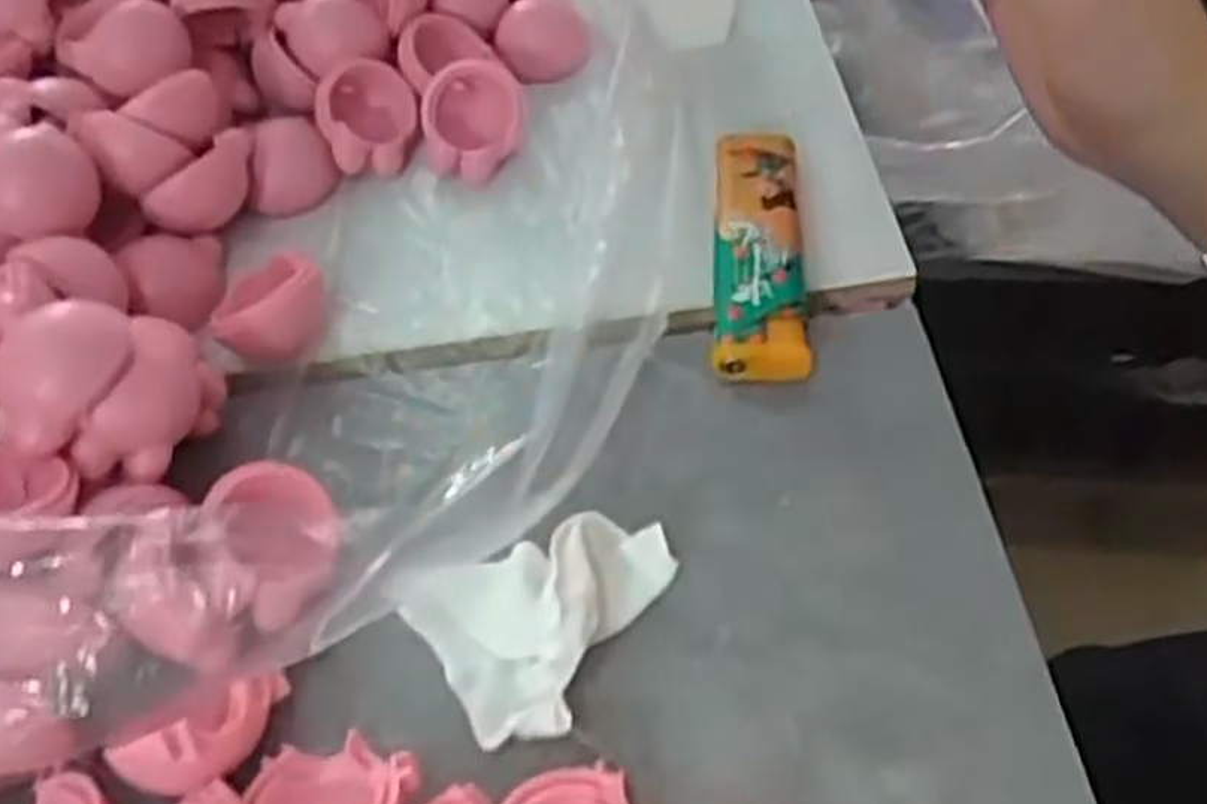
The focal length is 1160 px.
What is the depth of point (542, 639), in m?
0.224
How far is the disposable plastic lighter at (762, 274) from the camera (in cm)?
30.2
